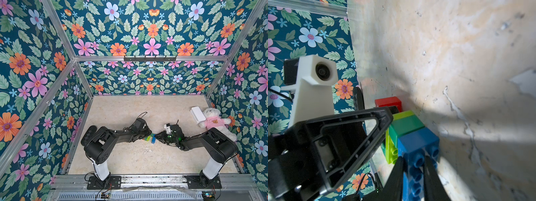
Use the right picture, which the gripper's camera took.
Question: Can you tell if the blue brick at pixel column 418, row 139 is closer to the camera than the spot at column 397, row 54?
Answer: yes

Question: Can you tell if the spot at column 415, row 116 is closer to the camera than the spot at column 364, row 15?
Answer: yes

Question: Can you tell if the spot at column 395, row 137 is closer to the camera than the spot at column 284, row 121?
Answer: yes

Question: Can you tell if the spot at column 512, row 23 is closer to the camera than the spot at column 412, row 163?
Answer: yes

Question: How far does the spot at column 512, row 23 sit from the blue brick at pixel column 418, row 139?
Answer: around 8.6 cm

